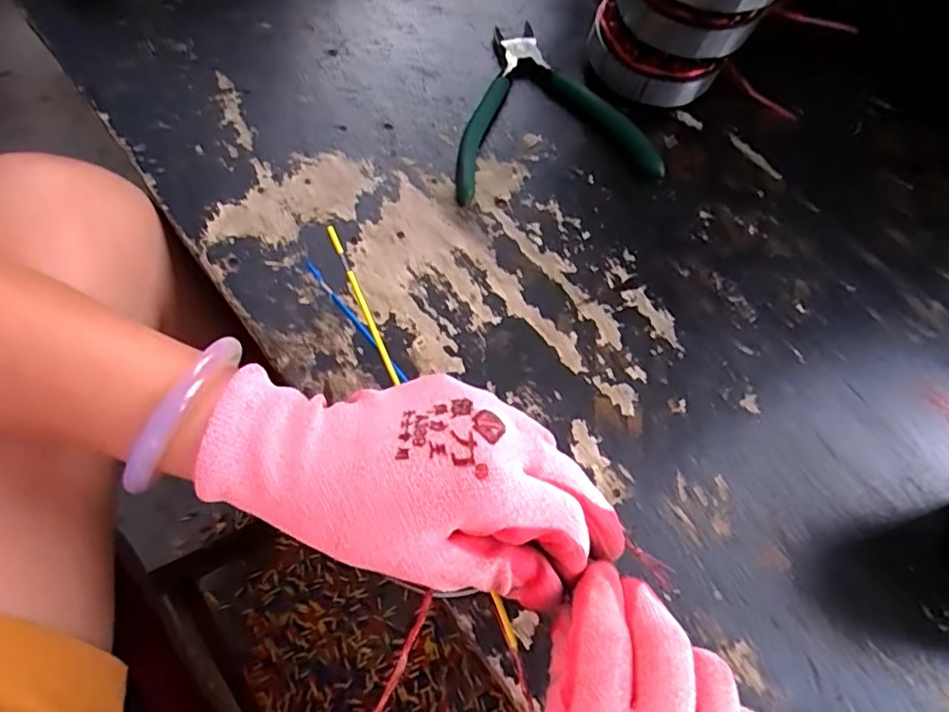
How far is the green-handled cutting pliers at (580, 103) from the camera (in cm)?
40.1
